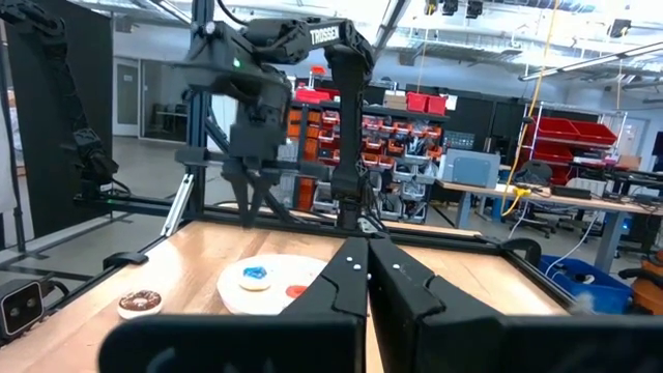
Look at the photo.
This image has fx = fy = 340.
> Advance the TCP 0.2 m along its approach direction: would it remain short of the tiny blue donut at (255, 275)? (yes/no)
Yes
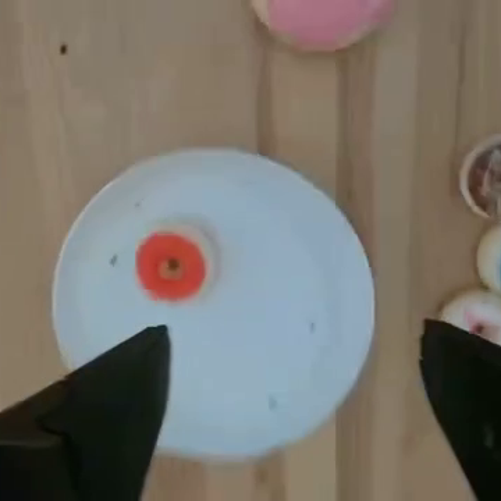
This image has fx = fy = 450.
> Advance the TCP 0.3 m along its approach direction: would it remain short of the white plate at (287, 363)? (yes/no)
No
